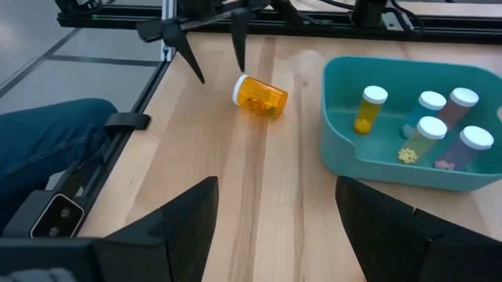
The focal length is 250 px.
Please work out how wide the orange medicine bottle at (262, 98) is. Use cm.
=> approx. 4.0 centimetres
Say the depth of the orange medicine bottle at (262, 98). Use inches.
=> approx. 13.7 inches
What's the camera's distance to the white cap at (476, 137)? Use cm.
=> approx. 25.0 centimetres
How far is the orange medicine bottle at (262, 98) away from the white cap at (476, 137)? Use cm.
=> approx. 23.7 centimetres
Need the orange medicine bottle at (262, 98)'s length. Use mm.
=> approx. 73 millimetres
